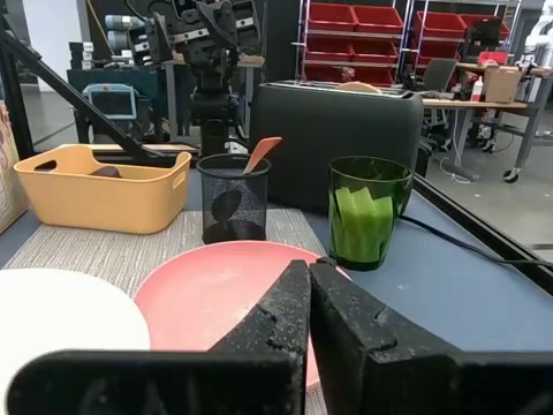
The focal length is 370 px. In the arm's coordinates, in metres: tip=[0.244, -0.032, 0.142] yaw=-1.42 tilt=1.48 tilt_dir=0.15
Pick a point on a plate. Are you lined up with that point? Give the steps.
Plate: pixel (233, 293)
Spot straight below the gripper: below the picture
Gap right in the picture: about -0.040 m
Gap up in the picture: about 0.214 m
Picture right, in the arm's axes = (cos(yaw), sin(yaw)) = (cos(-1.42), sin(-1.42)) = (0.150, -0.989)
Picture up, in the arm's axes = (-sin(yaw), cos(yaw)) = (0.989, 0.150)
Move = gap right * picture right + gap up * picture up = -0.040 * (0.150, -0.989) + 0.214 * (0.989, 0.150) = (0.206, 0.072) m
Target = tip + move = (0.244, -0.032) + (0.206, 0.072) = (0.450, 0.040) m
Distance to move = sqrt(0.206^2 + 0.072^2) = 0.218 m
Lined up (within 0.02 m)? 0.218 >= 0.02, so no
